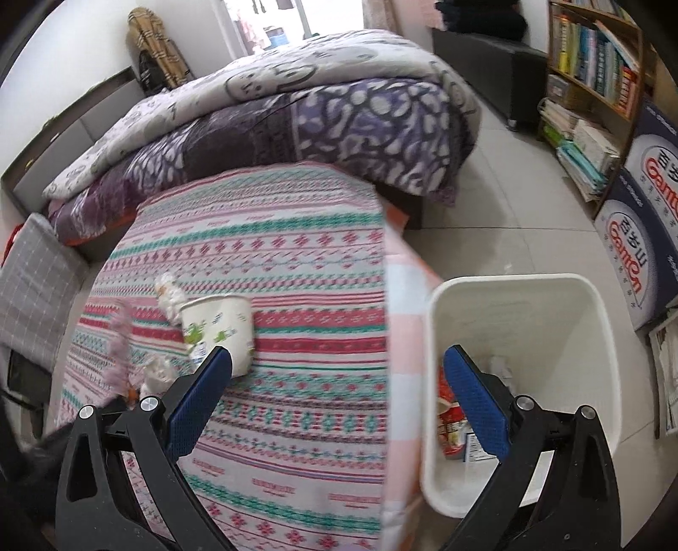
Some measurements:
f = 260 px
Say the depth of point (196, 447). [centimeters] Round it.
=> It's roughly 19 centimeters from the lens.
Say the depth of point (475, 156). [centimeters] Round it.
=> It's roughly 74 centimeters from the lens.
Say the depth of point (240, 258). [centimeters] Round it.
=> It's roughly 30 centimeters from the lens.
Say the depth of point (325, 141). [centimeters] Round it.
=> It's roughly 40 centimeters from the lens.
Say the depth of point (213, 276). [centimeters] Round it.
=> It's roughly 30 centimeters from the lens.
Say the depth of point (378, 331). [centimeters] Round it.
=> It's roughly 23 centimeters from the lens.
